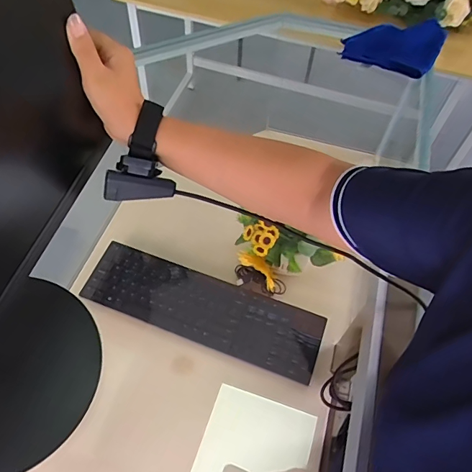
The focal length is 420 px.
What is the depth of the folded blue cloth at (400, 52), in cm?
74.6
